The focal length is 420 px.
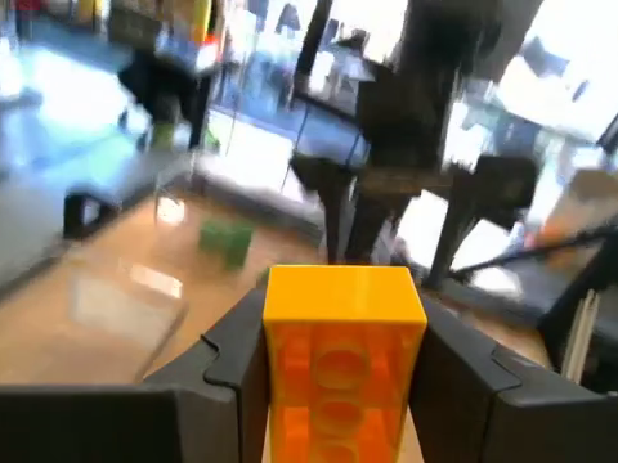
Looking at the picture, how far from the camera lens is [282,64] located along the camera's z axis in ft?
10.539

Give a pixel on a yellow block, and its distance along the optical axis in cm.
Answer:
(344, 337), 8.0 cm

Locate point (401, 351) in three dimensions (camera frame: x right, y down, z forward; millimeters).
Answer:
(18, 24, 82)

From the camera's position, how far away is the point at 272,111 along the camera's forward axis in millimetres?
3358

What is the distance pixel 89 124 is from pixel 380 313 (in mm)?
3254

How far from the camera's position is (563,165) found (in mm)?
3147

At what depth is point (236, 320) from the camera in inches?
3.23

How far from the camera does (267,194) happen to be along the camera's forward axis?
0.804 m

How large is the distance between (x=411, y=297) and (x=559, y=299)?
751 millimetres

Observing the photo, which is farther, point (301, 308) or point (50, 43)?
point (50, 43)

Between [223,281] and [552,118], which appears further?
[552,118]

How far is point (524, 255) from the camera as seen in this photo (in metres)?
0.679

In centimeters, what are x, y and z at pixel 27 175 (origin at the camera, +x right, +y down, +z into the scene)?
(-147.7, -29.4, 214.4)

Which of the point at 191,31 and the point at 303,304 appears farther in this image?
the point at 191,31

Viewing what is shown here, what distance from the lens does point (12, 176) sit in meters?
2.089

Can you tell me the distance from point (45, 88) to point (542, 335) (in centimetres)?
361.4

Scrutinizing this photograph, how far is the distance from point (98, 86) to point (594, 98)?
3892mm

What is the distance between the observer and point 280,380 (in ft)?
0.272
